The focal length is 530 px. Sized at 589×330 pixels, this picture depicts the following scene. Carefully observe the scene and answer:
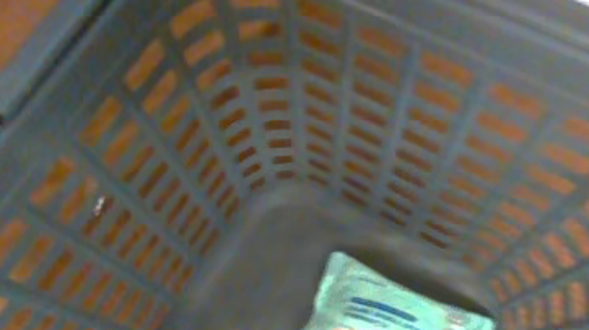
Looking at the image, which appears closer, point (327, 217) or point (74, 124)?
point (74, 124)

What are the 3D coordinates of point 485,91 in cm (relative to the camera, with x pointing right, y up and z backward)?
(9.0, 3.4, -25.1)

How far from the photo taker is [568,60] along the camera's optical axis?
0.217 m

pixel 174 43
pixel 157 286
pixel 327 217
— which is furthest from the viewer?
pixel 327 217

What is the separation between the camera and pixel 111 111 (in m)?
0.266

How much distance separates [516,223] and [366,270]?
5.12 inches

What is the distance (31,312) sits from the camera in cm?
27.2

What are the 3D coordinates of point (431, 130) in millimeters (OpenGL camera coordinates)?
(78, 19, -300)

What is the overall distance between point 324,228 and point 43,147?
0.253 meters

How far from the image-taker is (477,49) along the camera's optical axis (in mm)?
235

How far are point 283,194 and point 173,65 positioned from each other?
190 millimetres

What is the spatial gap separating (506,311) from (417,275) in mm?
70

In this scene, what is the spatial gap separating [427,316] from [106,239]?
236 millimetres

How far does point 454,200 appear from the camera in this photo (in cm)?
34.4

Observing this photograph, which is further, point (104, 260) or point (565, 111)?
point (104, 260)

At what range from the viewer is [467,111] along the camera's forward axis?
10.62 inches

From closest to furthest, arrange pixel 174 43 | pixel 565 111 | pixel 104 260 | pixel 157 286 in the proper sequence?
pixel 565 111 → pixel 174 43 → pixel 104 260 → pixel 157 286

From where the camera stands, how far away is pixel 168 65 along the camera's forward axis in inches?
11.20

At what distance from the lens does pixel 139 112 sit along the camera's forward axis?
0.278m

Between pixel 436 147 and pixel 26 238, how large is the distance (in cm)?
22.4

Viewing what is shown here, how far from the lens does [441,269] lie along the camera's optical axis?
411 mm

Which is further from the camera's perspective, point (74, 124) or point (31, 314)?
point (31, 314)

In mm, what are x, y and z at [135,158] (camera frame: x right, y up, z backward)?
(-88, 3, -294)
